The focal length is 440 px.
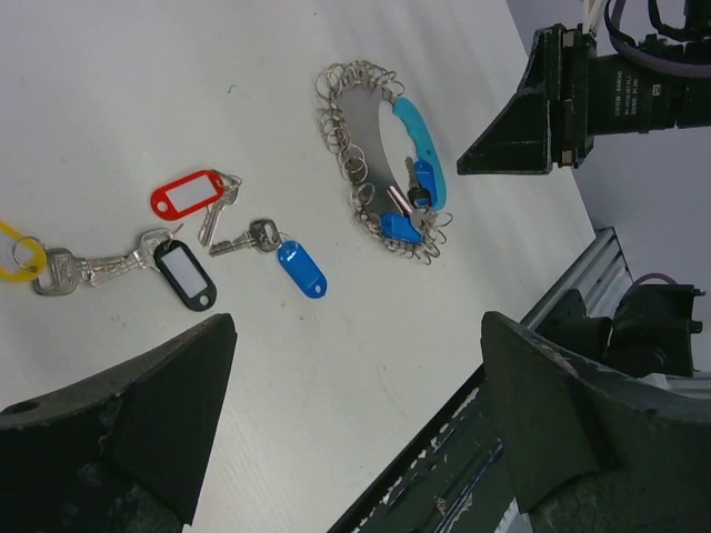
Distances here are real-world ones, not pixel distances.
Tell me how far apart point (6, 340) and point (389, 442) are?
255mm

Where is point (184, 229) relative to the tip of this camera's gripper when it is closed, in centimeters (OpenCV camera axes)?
(-10.8, -4.2, 11.9)

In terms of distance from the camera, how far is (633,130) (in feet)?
0.998

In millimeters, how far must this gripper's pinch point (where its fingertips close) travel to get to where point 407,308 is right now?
234

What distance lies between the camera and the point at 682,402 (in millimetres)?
75

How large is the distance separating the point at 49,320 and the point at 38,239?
42mm

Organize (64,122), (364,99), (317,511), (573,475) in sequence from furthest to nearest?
1. (364,99)
2. (317,511)
3. (64,122)
4. (573,475)

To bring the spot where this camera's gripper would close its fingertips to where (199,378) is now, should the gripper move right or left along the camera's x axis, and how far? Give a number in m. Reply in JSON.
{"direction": "left", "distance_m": 0.041}

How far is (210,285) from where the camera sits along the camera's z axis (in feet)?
0.882

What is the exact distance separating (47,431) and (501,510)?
434mm

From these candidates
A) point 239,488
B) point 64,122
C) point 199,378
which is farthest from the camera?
point 239,488

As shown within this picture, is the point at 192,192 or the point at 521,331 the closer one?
the point at 521,331

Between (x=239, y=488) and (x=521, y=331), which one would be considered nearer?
(x=521, y=331)

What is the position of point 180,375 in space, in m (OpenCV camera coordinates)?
(-0.044, 0.027, 0.104)

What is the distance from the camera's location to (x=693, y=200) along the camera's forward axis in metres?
0.624

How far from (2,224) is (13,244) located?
0.035 feet

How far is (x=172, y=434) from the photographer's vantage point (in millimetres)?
99

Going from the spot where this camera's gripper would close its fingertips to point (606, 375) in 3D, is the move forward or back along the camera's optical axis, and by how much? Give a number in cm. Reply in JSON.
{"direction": "back", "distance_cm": 5.9}

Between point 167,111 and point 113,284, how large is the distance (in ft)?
0.380

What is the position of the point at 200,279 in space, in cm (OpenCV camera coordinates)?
(-10.0, 0.8, 26.6)

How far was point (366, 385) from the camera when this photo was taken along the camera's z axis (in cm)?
33.4

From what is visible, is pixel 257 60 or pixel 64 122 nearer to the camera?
pixel 64 122

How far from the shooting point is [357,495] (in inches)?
12.27

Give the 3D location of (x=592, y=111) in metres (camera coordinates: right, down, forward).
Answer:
(0.164, -0.110, 0.306)

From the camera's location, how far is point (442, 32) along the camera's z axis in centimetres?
49.7

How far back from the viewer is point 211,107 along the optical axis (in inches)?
11.64

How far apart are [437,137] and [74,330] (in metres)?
0.364
